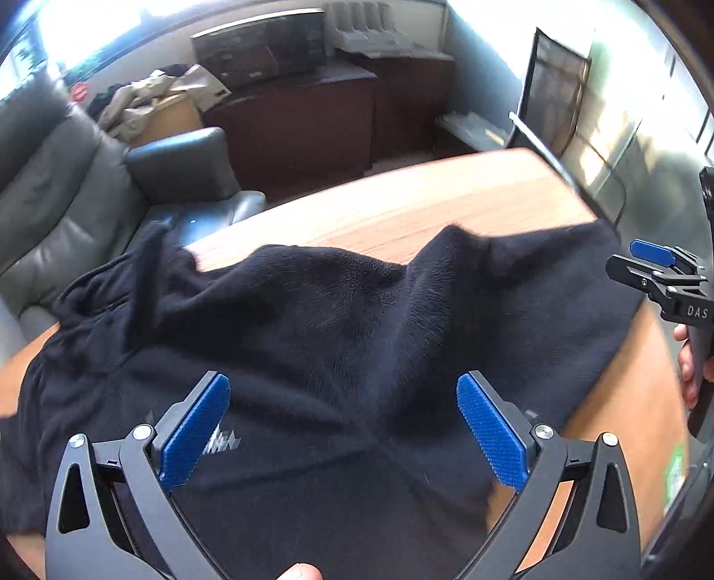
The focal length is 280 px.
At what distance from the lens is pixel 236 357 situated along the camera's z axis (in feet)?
0.671

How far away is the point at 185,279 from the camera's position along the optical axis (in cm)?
22.3

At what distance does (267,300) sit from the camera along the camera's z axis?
0.217 m

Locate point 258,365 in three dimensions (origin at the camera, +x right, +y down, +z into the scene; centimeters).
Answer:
(-7.1, 5.4, 20.3)

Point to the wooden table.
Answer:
(424,200)

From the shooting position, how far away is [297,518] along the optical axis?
0.147m

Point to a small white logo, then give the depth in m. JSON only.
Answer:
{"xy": [223, 441], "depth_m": 0.172}

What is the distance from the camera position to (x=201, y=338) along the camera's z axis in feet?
0.675

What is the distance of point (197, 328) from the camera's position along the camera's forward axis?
206mm

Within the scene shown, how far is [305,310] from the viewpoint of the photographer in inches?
8.64

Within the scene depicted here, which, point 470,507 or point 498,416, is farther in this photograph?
point 470,507

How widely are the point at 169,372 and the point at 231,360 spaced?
63 mm

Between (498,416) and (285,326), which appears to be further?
(285,326)

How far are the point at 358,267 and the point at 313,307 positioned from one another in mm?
51

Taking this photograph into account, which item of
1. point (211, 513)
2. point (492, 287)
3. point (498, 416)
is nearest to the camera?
point (498, 416)

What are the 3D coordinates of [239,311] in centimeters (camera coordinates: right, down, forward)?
(-8.9, 1.3, 21.2)

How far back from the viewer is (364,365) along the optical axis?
204mm

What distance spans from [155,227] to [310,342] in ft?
0.618

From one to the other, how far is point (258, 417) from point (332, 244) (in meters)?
0.189

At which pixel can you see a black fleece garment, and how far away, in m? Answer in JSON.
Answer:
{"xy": [339, 321], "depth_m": 0.218}
